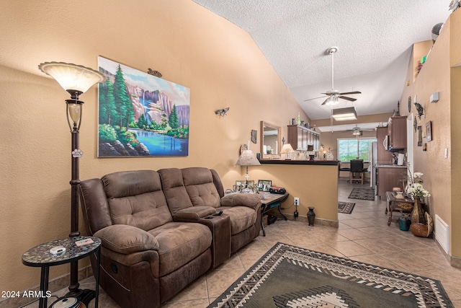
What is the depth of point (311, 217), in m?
3.686
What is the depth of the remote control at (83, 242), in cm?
150.6
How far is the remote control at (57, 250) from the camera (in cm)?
138.9
